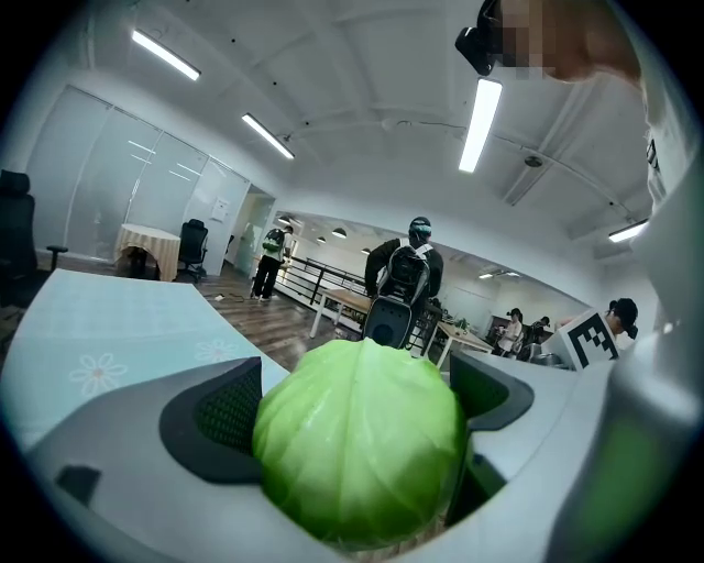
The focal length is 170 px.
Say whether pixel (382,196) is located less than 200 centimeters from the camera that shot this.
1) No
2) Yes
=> 1
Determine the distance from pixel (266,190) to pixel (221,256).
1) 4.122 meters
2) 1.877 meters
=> 2
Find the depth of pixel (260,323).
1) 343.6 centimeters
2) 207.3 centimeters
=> 2
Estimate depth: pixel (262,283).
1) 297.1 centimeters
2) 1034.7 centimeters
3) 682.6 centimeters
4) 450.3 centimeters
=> 1
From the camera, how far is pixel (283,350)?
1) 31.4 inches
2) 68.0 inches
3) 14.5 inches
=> 2
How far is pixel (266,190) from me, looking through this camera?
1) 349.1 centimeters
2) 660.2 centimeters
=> 1
